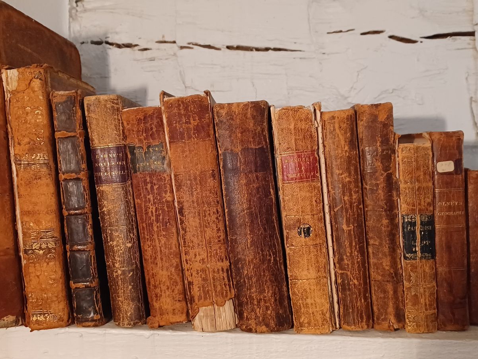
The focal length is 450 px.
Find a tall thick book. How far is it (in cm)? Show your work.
Position in the image: (38, 190)
Edges: (33, 65), (46, 328)
Size in the image = √((46 − 33)² + (328 − 65)²) = 263 px
Physical size ≈ 21.5 cm
Distance from the camera = focal length × physical size ÷ size in the image = 450 × 21.5 ÷ 263 = 36.8 cm
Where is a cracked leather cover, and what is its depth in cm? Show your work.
Position in the image: (252, 216)
Edges: (238, 103), (265, 331)
Size in the image = √((265 − 238)² + (331 − 103)²) = 230 px
Physical size ≈ 18.5 cm
Distance from the camera = focal length × physical size ÷ size in the image = 450 × 18.5 ÷ 230 = 36.2 cm
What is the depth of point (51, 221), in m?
0.37
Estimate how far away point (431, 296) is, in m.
0.35
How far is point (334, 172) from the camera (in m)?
0.36
